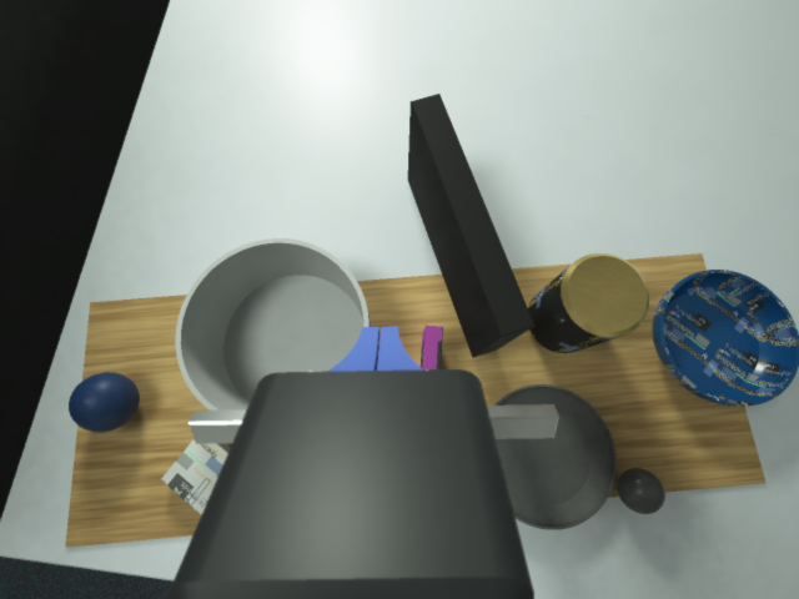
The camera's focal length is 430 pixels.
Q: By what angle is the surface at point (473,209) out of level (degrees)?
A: 0
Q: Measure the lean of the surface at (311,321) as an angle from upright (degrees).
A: 90
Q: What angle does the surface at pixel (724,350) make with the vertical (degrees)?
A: 90
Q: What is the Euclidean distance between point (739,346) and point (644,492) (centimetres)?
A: 19.5
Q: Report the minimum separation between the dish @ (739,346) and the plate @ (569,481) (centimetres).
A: 8.2
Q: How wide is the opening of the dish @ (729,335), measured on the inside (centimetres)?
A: 12.9
